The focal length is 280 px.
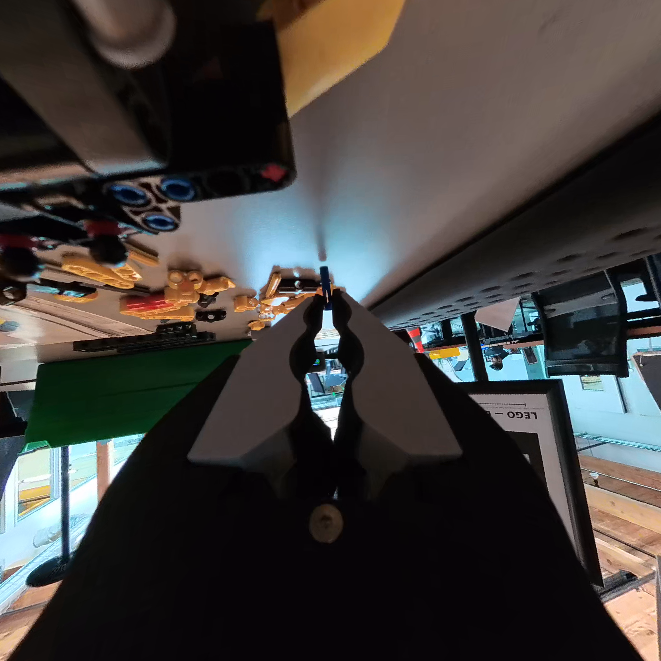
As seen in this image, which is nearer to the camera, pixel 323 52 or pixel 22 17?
pixel 22 17

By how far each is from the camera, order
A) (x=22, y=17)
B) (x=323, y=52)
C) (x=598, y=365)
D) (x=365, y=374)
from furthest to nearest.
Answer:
(x=598, y=365)
(x=365, y=374)
(x=323, y=52)
(x=22, y=17)

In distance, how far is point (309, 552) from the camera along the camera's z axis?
46 mm

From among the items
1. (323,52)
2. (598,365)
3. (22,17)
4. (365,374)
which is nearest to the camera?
(22,17)

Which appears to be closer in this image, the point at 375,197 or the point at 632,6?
the point at 632,6

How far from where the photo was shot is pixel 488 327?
3727 millimetres

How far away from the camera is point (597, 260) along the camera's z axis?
0.443ft

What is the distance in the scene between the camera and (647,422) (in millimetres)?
4154

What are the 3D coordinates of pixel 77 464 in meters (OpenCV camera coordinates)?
(-3.805, 2.010, 4.167)

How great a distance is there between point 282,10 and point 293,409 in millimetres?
77

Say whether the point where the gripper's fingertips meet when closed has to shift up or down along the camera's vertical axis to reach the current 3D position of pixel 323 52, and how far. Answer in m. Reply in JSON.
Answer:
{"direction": "up", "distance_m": 0.029}

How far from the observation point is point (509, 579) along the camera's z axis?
1.70 inches

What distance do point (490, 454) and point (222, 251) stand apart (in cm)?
11.9

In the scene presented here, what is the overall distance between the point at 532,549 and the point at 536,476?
0.055 feet

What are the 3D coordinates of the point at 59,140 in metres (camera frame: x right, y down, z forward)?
(-0.030, -0.021, 0.031)

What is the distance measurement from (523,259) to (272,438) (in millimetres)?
129

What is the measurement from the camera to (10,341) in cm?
21.0

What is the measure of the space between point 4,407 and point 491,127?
3.989 ft

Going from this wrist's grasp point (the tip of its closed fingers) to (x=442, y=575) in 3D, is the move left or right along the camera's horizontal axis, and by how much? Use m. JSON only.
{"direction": "right", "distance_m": 0.018}

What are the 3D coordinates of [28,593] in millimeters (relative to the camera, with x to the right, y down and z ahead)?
(-4115, 3576, 3777)

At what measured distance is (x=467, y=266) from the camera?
148mm

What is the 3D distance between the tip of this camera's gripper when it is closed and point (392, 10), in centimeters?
11.8

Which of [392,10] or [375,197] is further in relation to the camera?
[375,197]

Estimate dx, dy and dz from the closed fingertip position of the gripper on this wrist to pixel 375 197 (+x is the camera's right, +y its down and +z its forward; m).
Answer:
(0.016, -0.032, -0.057)

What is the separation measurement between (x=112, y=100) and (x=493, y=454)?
0.288 ft

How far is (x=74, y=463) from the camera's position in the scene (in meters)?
4.122

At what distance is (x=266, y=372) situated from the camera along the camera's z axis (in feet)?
0.290
